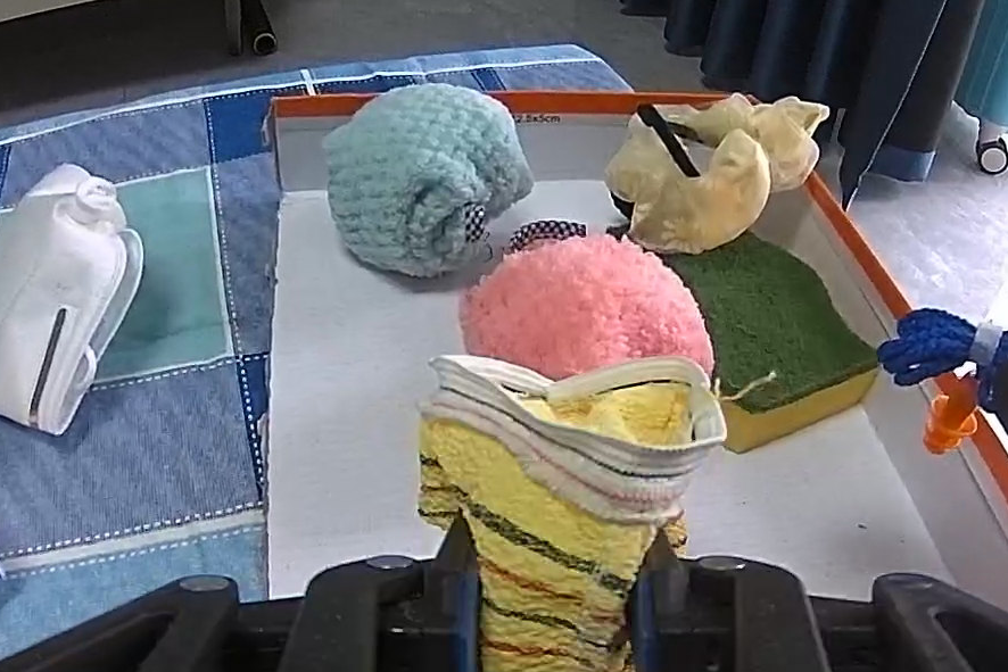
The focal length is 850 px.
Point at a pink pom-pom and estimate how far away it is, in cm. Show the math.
Position in the image: (588, 312)
Opposite edges: (461, 302), (693, 295)
Size in pixels = √((693 - 461)² + (302 - 295)²) = 232 px
True size ≈ 7.4 cm
Distance = focal length × true size / size in pixels = 850 × 7.4 / 232 = 27.1 cm
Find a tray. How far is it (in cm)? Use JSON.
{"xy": [862, 503], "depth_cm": 28.2}
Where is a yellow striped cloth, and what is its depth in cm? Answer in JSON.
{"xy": [560, 499], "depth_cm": 11.8}
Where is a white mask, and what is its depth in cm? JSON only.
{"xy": [54, 295], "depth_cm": 26.6}
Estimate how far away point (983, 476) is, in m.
0.250
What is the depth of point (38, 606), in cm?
21.9
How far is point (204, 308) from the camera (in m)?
0.320
